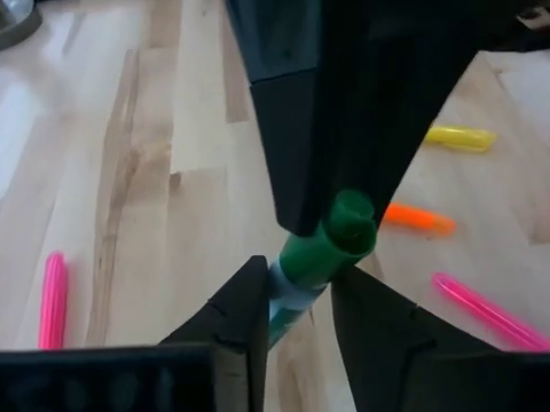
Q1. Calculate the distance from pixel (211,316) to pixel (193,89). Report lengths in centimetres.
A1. Roughly 29.7 cm

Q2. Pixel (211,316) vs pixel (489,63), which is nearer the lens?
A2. Pixel (211,316)

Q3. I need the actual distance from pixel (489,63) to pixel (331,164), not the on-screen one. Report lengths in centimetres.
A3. Roughly 30.3 cm

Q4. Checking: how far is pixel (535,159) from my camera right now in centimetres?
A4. Roughly 24.9 cm

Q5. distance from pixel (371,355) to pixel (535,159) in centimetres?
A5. Roughly 24.2 cm

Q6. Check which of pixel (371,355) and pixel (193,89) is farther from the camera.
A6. Pixel (193,89)

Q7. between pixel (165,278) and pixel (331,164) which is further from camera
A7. Pixel (165,278)

